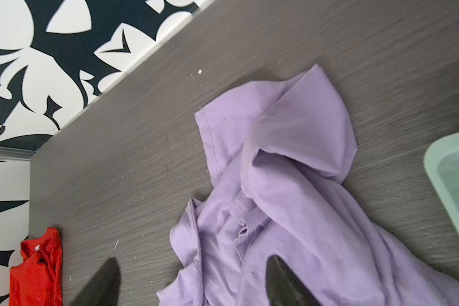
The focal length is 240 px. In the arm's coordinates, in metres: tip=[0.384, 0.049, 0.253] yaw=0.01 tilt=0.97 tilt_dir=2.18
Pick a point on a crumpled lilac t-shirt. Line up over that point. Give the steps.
Crumpled lilac t-shirt: at (294, 209)
Going straight down, the gripper lands at: (311, 229)
Error right in the picture ≈ -0.011 m
Error up in the picture ≈ 0.017 m
Picture right, in the arm's axes = (cos(yaw), sin(yaw)) = (cos(0.01), sin(0.01)) = (1.000, 0.010)
Picture up, in the arm's axes = (-sin(yaw), cos(yaw)) = (-0.010, 1.000)
Move = error right * picture right + error up * picture up = -0.011 * (1.000, 0.010) + 0.017 * (-0.010, 1.000) = (-0.011, 0.017) m
Goal = tip + move = (0.384, 0.049) + (-0.011, 0.017) = (0.373, 0.066) m
Distance to move = sqrt((-0.011)^2 + 0.017^2) = 0.02025 m
Lined up before moving (within 0.02 m)? 0.02025 >= 0.02, so no
